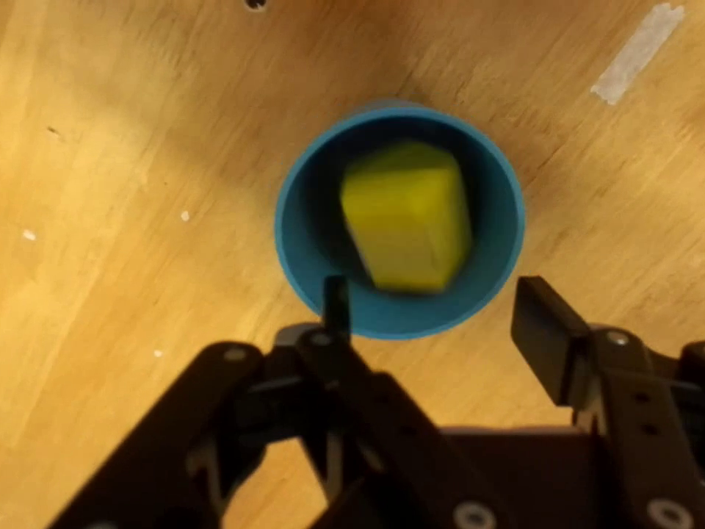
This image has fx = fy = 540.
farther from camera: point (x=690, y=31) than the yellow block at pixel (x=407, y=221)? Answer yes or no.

Yes

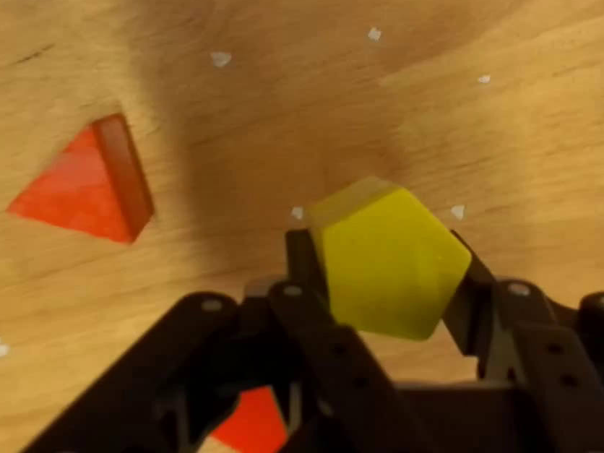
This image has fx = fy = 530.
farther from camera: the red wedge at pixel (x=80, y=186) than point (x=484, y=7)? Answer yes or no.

No

